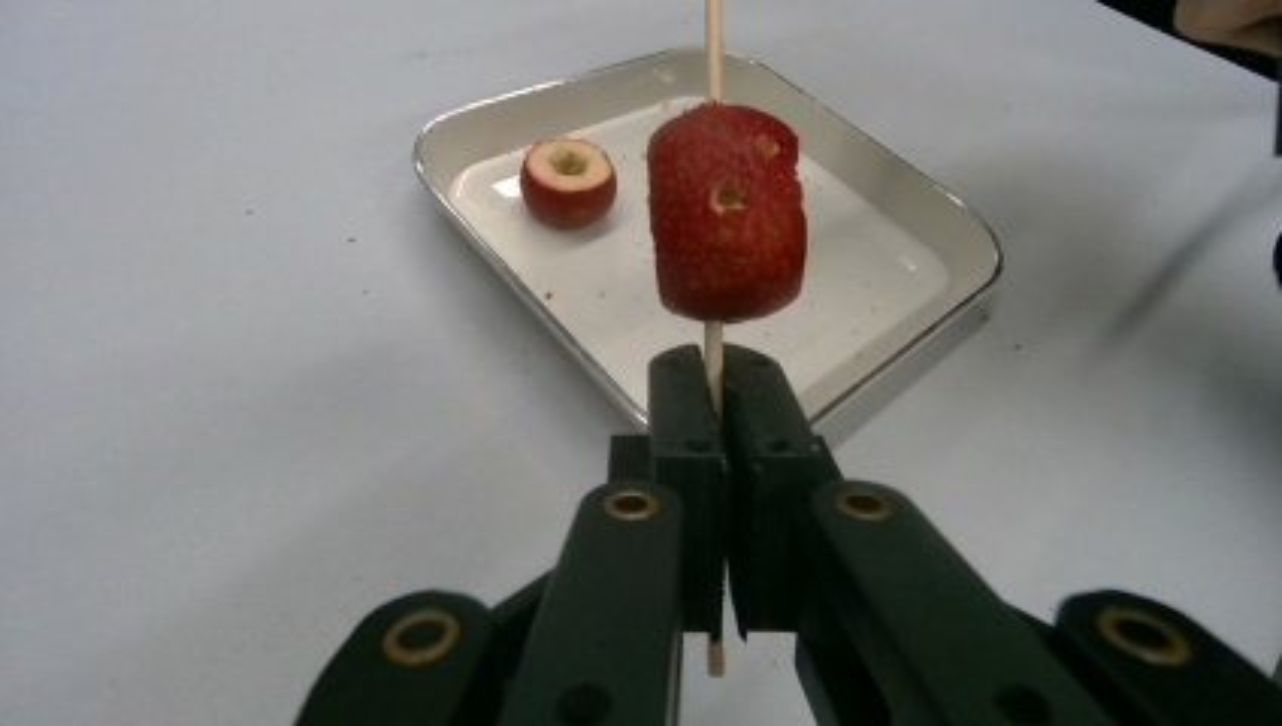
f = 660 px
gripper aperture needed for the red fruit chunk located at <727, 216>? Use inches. Around 0.8 inches
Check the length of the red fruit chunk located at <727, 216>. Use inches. Around 1.1 inches
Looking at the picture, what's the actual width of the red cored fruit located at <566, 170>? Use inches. Around 1.1 inches
